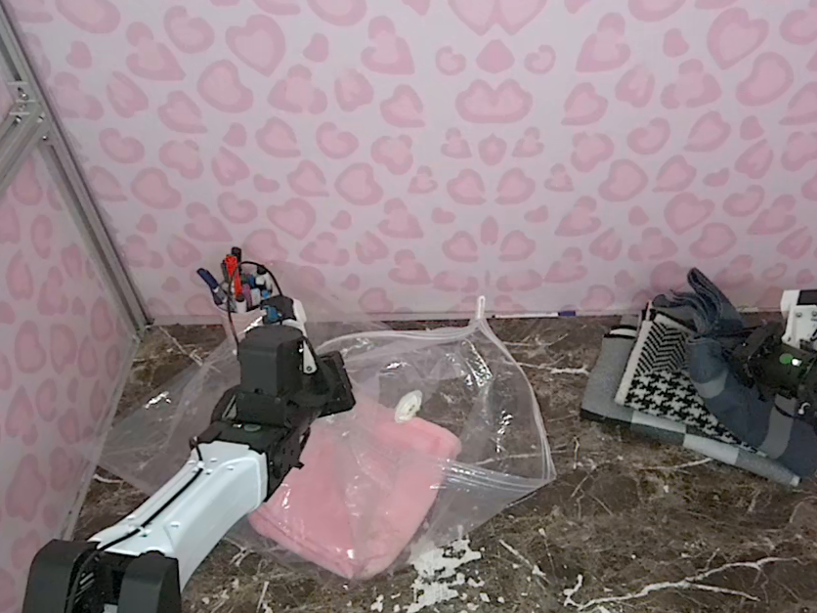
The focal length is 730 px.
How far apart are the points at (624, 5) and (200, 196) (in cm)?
64.5
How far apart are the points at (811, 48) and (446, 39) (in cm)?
46.6
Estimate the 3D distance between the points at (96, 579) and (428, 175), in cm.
75.3
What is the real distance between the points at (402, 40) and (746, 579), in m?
0.82
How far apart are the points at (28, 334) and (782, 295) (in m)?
1.00
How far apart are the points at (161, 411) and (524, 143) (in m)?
0.66
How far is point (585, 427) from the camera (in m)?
1.09
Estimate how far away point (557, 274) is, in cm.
121.9
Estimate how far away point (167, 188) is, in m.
1.08
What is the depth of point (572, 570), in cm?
94.4
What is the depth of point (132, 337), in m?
1.25
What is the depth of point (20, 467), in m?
0.96
